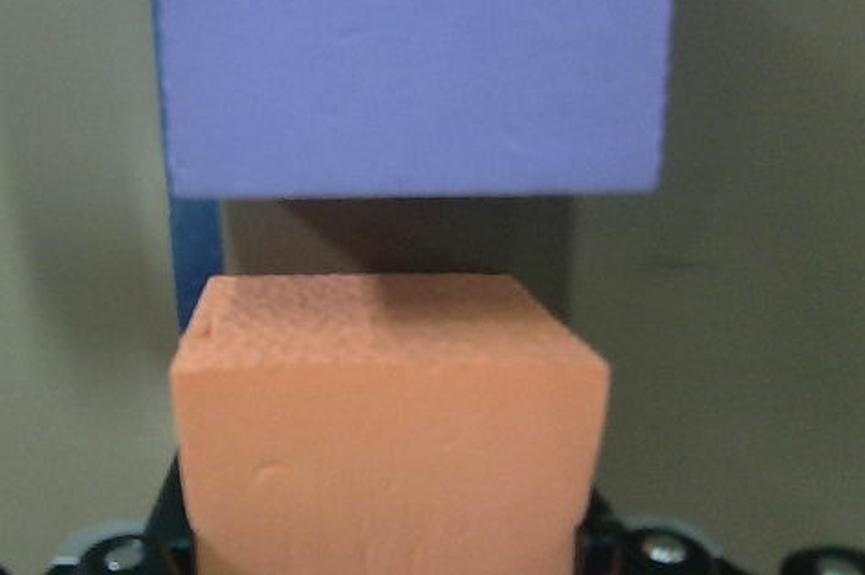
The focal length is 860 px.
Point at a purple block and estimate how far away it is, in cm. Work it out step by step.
Pixel: (426, 10)
Endpoints: (158, 11), (669, 11)
Apparent size = 669 - 158 = 511 px
True size ~ 5.9 cm
Distance from the camera = focal length * true size / apparent size = 860 * 5.9 / 511 = 9.9 cm
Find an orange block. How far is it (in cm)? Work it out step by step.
Pixel: (389, 431)
Endpoints: (186, 489), (587, 489)
Apparent size = 587 - 186 = 401 px
True size ~ 5.6 cm
Distance from the camera = focal length * true size / apparent size = 860 * 5.6 / 401 = 12.0 cm
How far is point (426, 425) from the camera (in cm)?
11.8
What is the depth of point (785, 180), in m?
0.165
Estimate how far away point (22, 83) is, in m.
0.163
